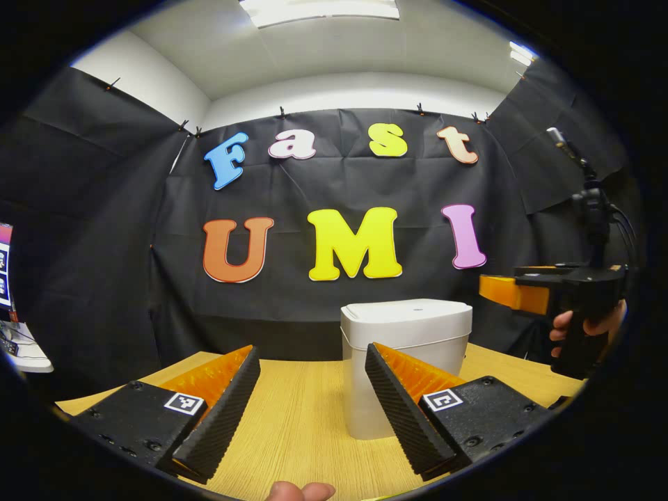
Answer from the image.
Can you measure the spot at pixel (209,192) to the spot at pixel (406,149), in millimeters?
I'd say 909 millimeters.
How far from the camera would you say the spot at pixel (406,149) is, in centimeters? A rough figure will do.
The camera is 89 centimeters from the spot at pixel (406,149).
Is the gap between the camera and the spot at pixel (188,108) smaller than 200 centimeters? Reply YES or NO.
YES.
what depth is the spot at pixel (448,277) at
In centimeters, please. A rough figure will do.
Estimated at 79 centimeters.
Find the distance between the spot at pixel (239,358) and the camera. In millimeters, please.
Approximately 120 millimeters.
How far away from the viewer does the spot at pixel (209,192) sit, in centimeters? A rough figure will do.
The camera is 82 centimeters from the spot at pixel (209,192).
